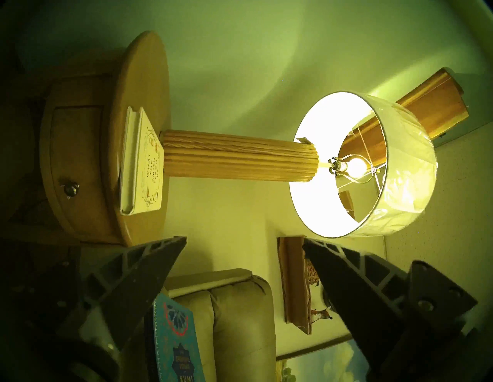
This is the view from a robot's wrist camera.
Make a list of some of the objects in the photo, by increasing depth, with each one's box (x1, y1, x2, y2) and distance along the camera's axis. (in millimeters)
white book: [120, 107, 164, 215]; 233 mm
table lamp: [160, 92, 437, 238]; 389 mm
wooden wall shelf: [277, 236, 312, 335]; 1233 mm

